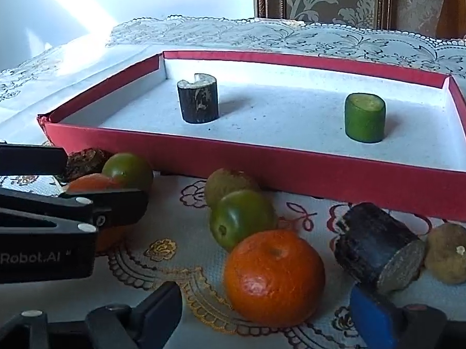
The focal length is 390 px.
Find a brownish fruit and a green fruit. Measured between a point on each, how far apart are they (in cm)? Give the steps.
Brownish fruit: pixel (450, 260), depth ≈ 16.2 cm
Green fruit: pixel (244, 213), depth ≈ 18.4 cm
Offset in the image plane ≈ 9.8 cm
Depth offset = 18.4 - 16.2 = 2.2 cm
Straight-line distance = sqrt(offset in the image plane^2 + depth offset^2) = sqrt(9.8^2 + 2.2^2) = 10.0 cm
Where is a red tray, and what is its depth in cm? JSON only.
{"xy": [413, 153], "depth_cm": 27.0}
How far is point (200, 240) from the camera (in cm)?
20.6
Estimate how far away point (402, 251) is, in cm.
15.6
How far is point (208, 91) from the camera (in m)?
0.310
